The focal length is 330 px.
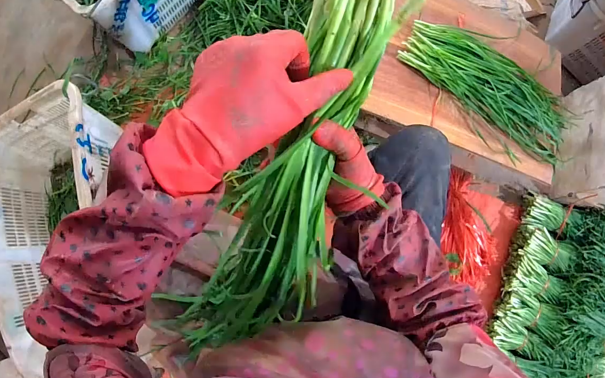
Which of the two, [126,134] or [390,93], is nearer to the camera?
[126,134]

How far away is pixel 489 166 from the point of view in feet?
2.901

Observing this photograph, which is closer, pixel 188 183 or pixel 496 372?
pixel 188 183

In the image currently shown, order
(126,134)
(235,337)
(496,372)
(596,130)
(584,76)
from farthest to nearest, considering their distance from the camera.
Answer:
(584,76) > (596,130) > (235,337) > (496,372) > (126,134)

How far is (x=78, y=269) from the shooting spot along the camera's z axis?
0.666 feet

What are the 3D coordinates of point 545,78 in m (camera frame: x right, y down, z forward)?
(0.620, -0.263, 0.627)

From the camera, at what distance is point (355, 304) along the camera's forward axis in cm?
42.7

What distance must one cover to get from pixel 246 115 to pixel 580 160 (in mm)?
1044

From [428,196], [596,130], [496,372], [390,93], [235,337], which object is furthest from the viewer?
[596,130]

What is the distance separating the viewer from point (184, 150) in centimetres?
20.6

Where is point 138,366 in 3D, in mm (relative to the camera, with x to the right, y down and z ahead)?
(-157, 173, 250)

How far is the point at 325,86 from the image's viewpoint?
23.3 cm

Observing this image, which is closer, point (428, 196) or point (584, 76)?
point (428, 196)

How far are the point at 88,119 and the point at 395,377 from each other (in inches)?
28.88

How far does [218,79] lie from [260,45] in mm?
36

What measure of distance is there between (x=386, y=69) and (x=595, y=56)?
87.5cm

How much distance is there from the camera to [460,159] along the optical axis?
88.8cm

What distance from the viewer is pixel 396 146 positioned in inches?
18.57

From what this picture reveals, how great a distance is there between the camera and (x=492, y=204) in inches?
34.91

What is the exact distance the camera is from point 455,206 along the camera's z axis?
2.737 feet

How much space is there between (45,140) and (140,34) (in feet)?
1.437

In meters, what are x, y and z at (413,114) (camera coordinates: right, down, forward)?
(0.223, -0.146, 0.615)

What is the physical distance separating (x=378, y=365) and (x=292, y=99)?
0.236 m
